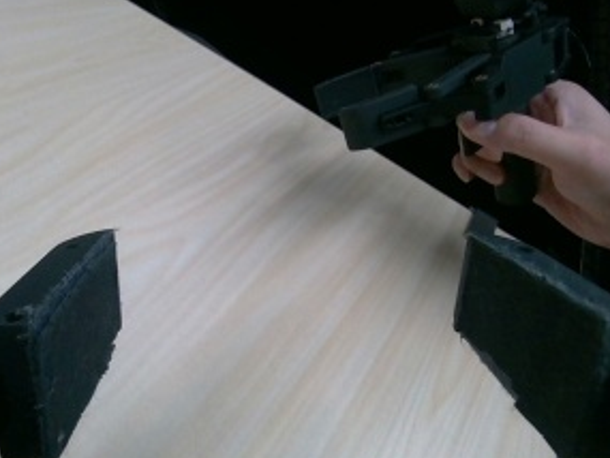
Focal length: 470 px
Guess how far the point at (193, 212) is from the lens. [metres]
0.296 metres
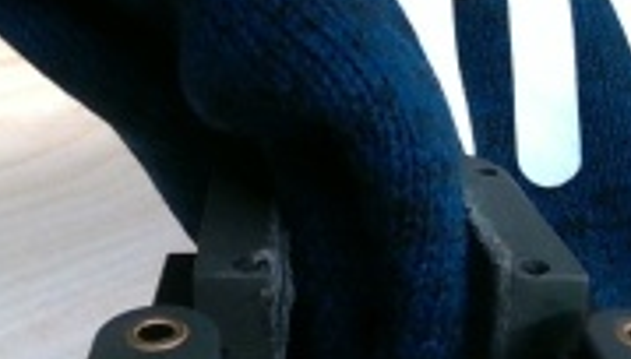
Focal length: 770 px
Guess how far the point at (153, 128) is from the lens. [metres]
0.106 metres
